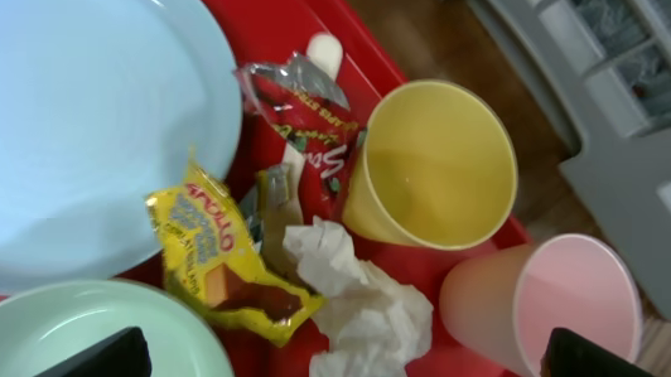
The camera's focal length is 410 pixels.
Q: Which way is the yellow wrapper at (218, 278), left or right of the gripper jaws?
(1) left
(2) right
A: 1
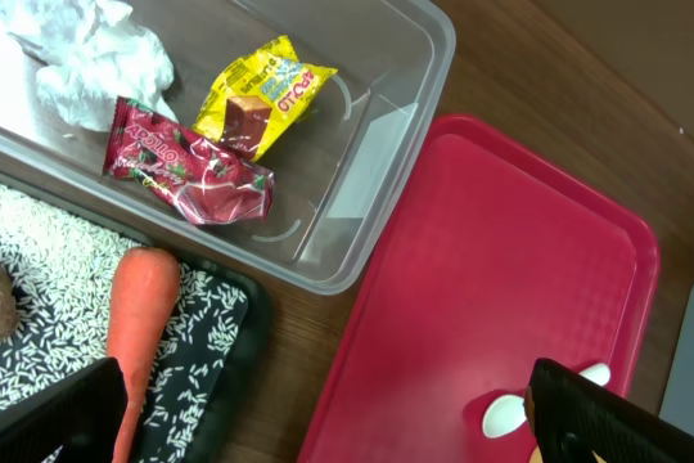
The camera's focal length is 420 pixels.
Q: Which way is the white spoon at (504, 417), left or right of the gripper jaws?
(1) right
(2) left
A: 1
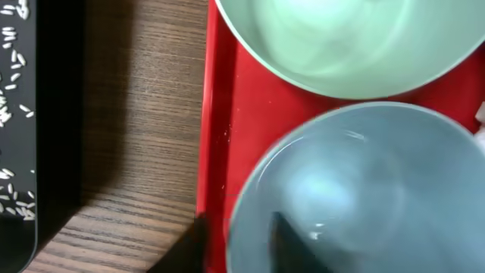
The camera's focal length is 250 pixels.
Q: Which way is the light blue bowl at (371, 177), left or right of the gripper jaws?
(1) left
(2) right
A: 2
